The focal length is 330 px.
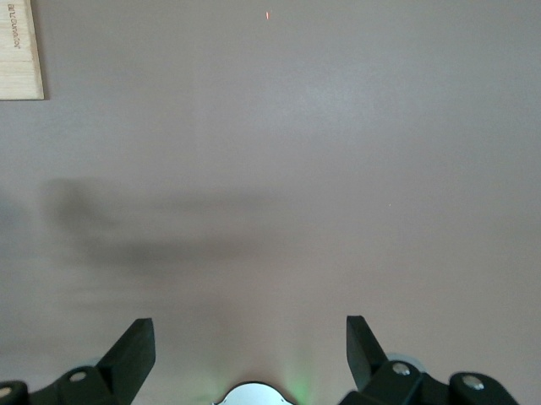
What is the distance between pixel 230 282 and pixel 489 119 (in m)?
0.58

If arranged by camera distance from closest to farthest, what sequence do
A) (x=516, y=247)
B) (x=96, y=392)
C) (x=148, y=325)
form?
1. (x=96, y=392)
2. (x=148, y=325)
3. (x=516, y=247)

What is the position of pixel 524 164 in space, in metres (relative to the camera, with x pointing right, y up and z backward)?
(0.477, 0.074, -0.613)

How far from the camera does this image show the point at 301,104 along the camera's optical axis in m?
0.60

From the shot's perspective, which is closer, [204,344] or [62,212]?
[62,212]

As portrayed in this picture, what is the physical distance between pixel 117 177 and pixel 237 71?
305 millimetres

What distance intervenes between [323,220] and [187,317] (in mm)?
348

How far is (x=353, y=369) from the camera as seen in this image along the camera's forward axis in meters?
0.14

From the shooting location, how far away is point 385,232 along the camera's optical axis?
64.2cm

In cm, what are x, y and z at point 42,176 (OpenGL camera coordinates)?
(-44.6, 5.3, -62.9)

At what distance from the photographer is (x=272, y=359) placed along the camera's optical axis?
698 mm

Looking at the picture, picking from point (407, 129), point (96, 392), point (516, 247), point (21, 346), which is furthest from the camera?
point (21, 346)

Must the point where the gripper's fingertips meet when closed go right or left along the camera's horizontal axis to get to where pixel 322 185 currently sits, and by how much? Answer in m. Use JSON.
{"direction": "right", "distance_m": 0.106}

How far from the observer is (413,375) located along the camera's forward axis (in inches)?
3.95

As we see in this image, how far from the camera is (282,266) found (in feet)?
2.16

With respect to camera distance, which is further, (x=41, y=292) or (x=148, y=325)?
(x=41, y=292)

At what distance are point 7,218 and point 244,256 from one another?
480mm

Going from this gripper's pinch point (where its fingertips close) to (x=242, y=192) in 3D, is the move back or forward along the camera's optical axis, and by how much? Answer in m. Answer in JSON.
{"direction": "forward", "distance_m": 0.467}

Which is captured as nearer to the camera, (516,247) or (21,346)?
(516,247)

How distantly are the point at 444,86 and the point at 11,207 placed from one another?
0.86 meters

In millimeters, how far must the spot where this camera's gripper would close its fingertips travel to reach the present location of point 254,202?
475

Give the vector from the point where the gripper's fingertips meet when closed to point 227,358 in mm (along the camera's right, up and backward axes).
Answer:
(-85, -272, -535)

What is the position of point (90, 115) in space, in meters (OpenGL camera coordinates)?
(-0.341, 0.166, -0.606)

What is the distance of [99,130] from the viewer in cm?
61.1

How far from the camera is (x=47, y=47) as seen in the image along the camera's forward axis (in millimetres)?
585

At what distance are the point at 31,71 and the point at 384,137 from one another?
0.65 metres

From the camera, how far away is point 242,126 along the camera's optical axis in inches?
23.90
